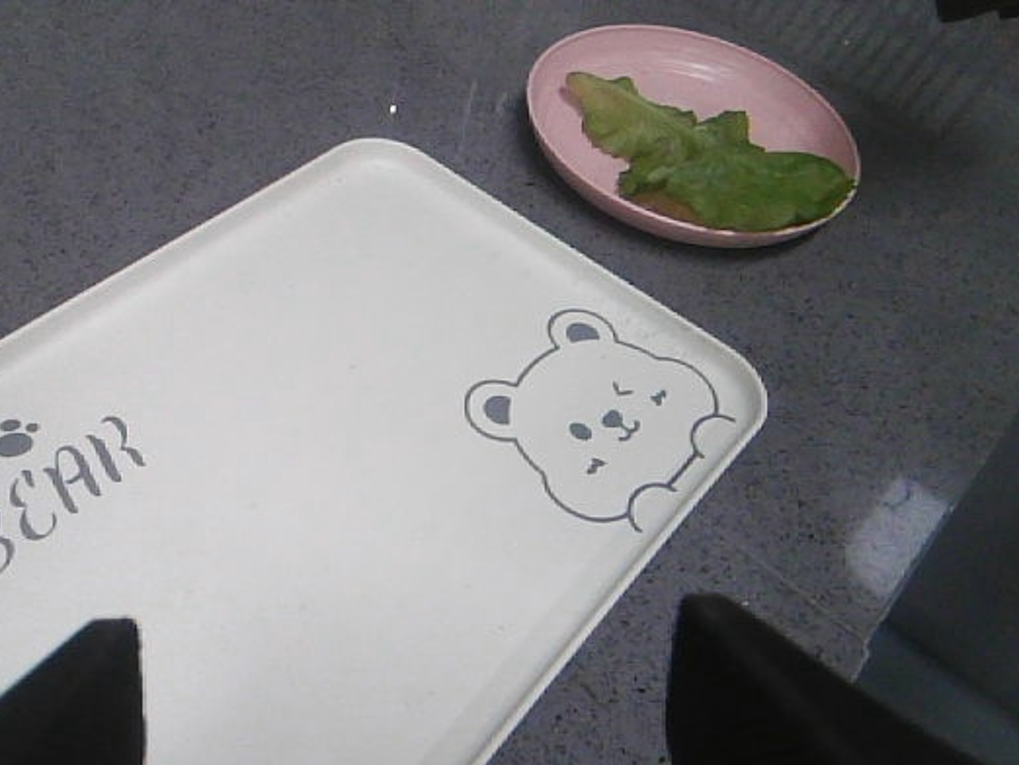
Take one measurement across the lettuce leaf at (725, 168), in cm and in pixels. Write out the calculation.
Actual span ≈ 15.0 cm
Edge pixels: (585, 128), (842, 202)
Apparent span = √((842 - 585)² + (202 - 128)²) = 267 px
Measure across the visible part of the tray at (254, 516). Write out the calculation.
Actual span ≈ 26.5 cm
Edge pixels: (24, 330), (512, 725)
Apparent span = √((512 - 24)² + (725 - 330)²) = 628 px
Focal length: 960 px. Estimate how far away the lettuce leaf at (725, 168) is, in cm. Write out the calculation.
Depth = focal length × actual span / apparent span = 960 × 15.0 / 267 = 53.9 cm
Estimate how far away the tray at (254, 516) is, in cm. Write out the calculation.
Depth = focal length × actual span / apparent span = 960 × 26.5 / 628 = 40.5 cm
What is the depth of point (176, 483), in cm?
39.7
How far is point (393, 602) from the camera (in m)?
0.377
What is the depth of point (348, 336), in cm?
45.8
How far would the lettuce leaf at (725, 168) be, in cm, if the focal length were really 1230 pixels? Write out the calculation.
Depth = focal length × actual span / apparent span = 1230 × 15.0 / 267 = 69.1 cm
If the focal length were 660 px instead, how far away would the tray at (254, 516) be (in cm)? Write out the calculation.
Depth = focal length × actual span / apparent span = 660 × 26.5 / 628 = 27.9 cm
